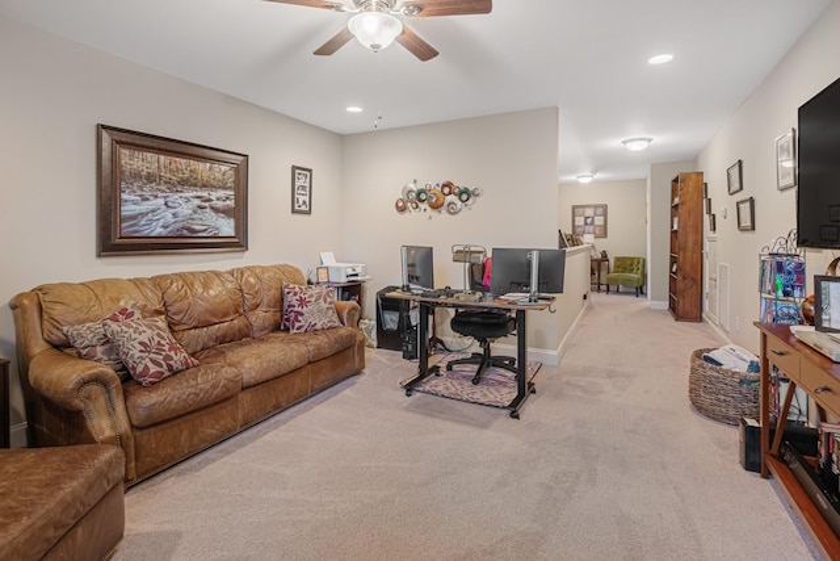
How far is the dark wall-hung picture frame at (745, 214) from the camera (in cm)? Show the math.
Edge pixels: (745, 198), (746, 231)
Physical size ≈ 29.9 cm
Size in pixels = √((746 - 745)² + (231 - 198)²) = 33 px
Focal length ≈ 440 px
Distance from the camera = focal length × physical size / size in pixels = 440 × 29.9 / 33 = 398.7 cm
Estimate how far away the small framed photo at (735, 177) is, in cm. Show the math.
Edge pixels: (735, 161), (736, 193)
Physical size ≈ 32.3 cm
Size in pixels = √((736 - 735)² + (193 - 161)²) = 32 px
Distance from the camera = focal length × physical size / size in pixels = 440 × 32.3 / 32 = 444.1 cm
